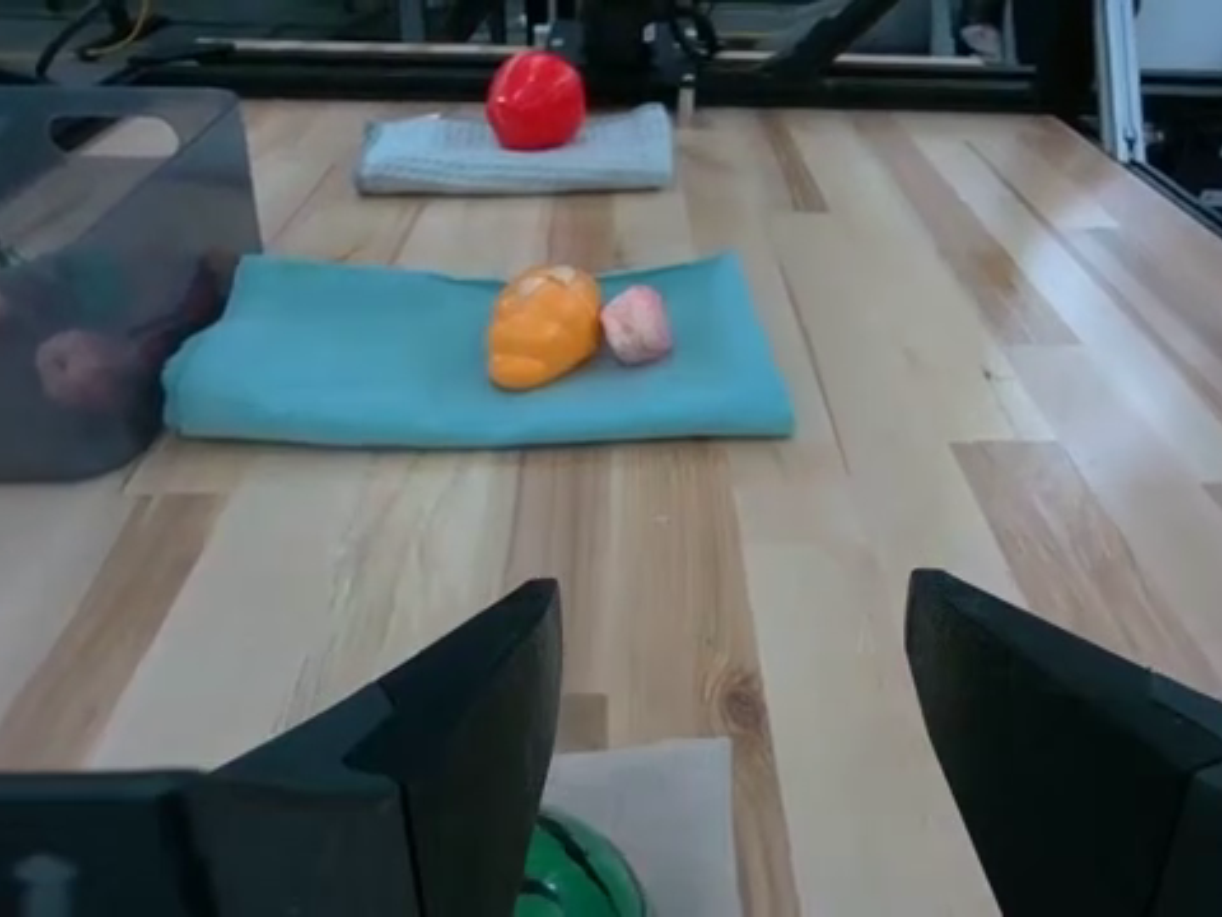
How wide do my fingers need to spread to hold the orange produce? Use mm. Maybe 44 millimeters.
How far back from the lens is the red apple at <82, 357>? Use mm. Roughly 269 millimeters from the viewpoint.
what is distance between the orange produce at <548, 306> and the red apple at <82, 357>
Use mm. Best guess: 159 millimeters.
